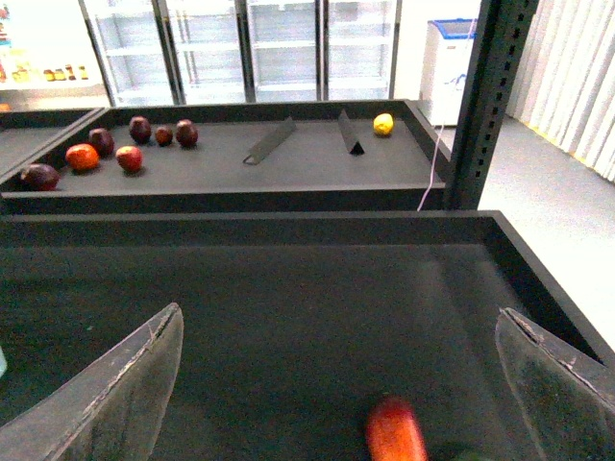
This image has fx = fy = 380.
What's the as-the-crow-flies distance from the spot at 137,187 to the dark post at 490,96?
0.87 m.
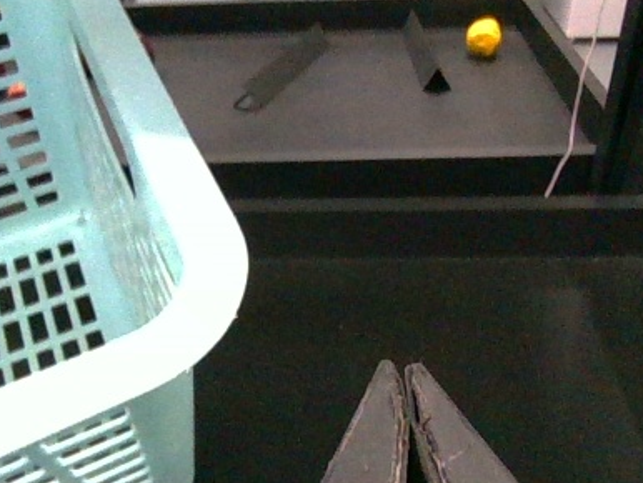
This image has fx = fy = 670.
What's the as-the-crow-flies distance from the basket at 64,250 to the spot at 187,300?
0.27 m.
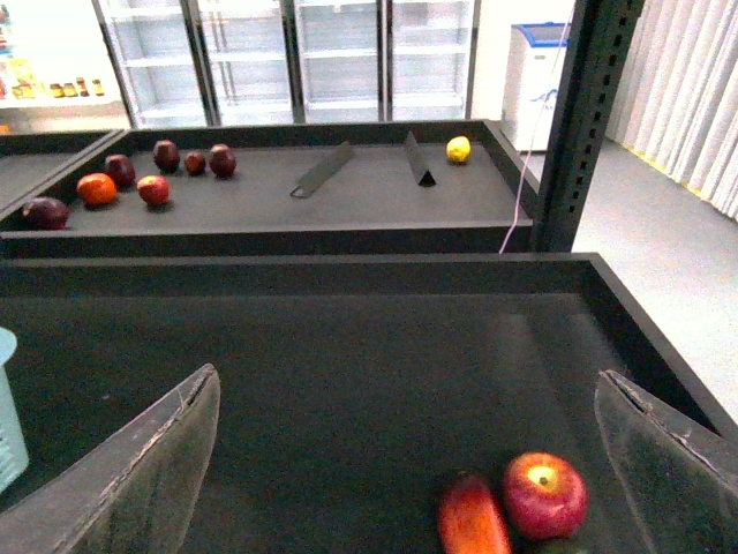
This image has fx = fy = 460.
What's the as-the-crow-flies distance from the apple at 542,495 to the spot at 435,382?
0.22 m.
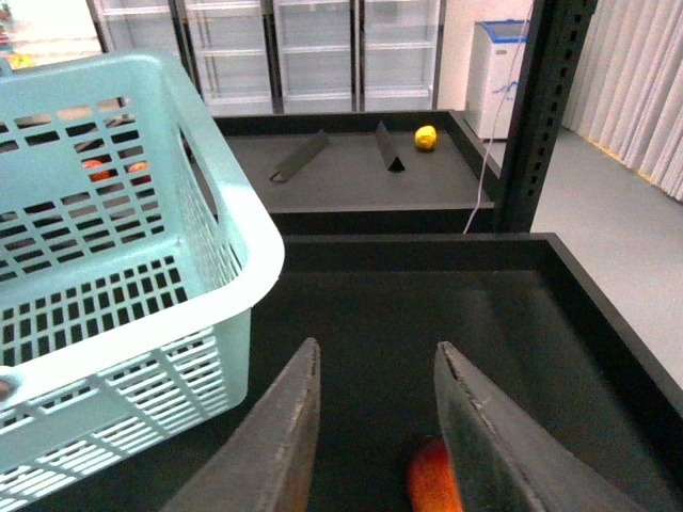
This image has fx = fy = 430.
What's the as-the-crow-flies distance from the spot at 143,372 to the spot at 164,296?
0.23 m.
